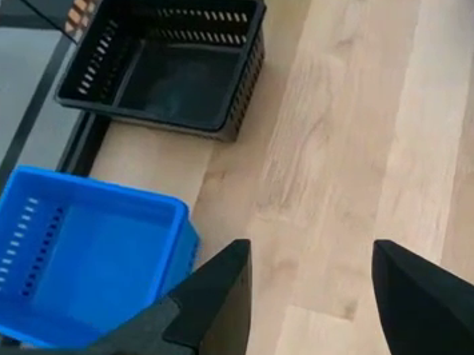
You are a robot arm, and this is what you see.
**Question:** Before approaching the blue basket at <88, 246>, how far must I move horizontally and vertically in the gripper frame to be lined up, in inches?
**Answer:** The gripper should go 6.3 inches to the left and 4.3 inches down.

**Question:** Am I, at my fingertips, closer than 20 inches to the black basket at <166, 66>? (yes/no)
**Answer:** yes

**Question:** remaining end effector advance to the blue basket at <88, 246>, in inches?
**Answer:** 8.6 inches.

